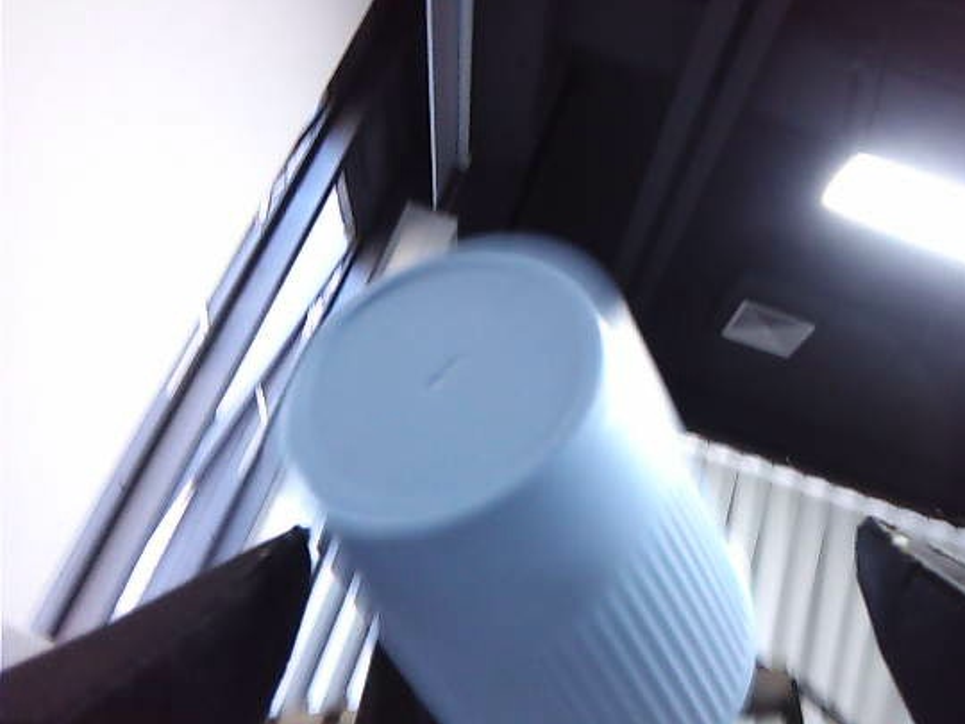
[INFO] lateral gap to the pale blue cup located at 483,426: Left 1.5 cm.
